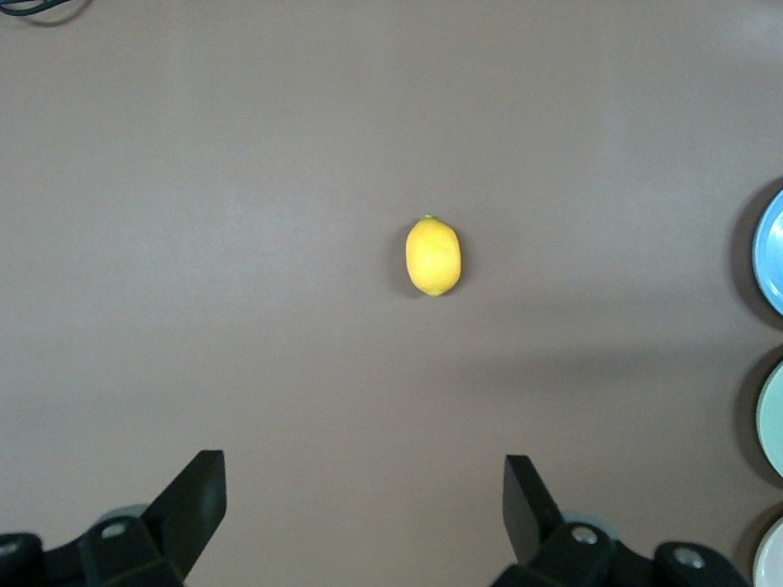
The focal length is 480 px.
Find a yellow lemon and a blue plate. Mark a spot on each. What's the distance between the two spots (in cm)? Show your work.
Yellow lemon: at (433, 257), depth ≈ 50.3 cm
Blue plate: at (765, 245), depth ≈ 55.2 cm
Gap in the image plane ≈ 39.4 cm
Depth gap = 55.2 − 50.3 = 4.9 cm
Straight-line distance = √(gap in the image plane² + depth gap²) = √(39.4² + 4.9²) = 39.7 cm
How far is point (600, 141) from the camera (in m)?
0.561
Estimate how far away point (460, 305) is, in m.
0.574
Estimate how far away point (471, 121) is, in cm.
56.3
